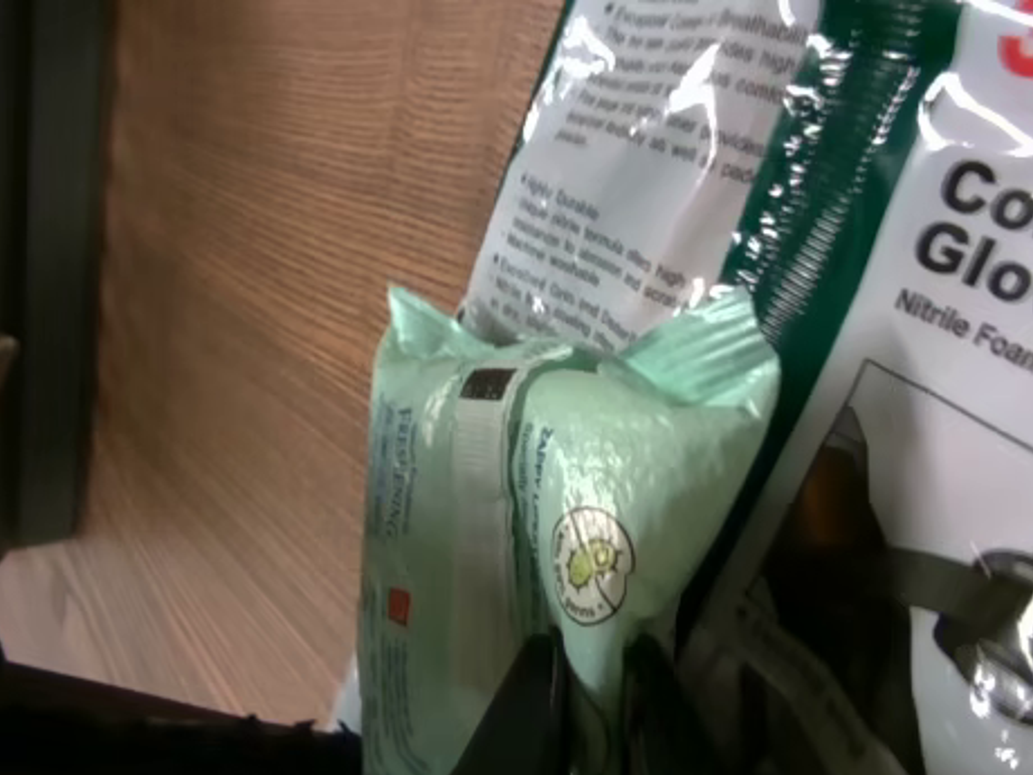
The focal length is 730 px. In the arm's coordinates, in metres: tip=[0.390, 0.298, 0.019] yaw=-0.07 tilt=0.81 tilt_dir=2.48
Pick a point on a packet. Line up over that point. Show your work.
Packet: at (560, 459)
Going straight down, the gripper lands at: (676, 634)
Offset right in the image ≈ 0.001 m
Offset up in the image ≈ 0.028 m
Image right, in the arm's axes = (cos(yaw), sin(yaw)) = (cos(-0.07), sin(-0.07)) = (0.998, -0.070)
Image up, in the arm's axes = (-sin(yaw), cos(yaw)) = (0.070, 0.998)
Move = offset right × image right + offset up × image up = 0.001 × (0.998, -0.070) + 0.028 × (0.070, 0.998) = (0.003, 0.028) m
Target = tip + move = (0.390, 0.298) + (0.003, 0.028) = (0.393, 0.326) m
Length of the move = √(0.003² + 0.028²) = 0.028 m
Lined up before the move (within 0.02 m)? 0.028 ≥ 0.02, so no
